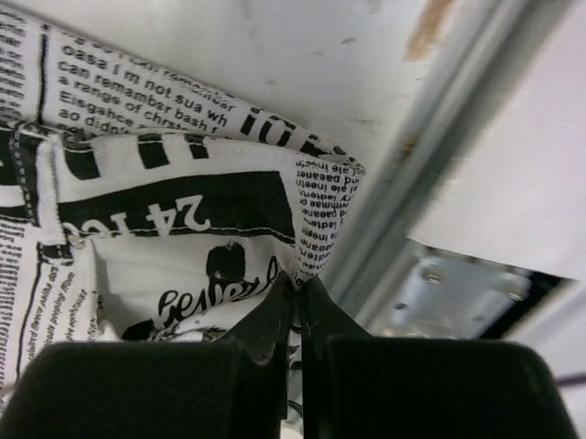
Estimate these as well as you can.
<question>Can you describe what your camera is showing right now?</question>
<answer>A black gripper is pinching a white cloth printed with black text and patterns, with a pale surface and a blurry grey metallic strip beside it.</answer>
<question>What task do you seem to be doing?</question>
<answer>I seem to be picking up or moving a printed cloth.</answer>
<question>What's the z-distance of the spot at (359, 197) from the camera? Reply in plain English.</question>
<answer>The photo places the spot at (359, 197) at a depth of 0.16 meters.</answer>
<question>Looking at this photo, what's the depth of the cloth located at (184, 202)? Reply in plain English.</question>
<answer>Relative to the camera, the cloth located at (184, 202) sits at a depth of 0.14 meters.</answer>
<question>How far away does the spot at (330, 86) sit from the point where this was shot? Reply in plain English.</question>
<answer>The spot at (330, 86) sits 0.13 meters from the camera.</answer>
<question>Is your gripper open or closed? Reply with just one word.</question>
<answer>Closed</answer>
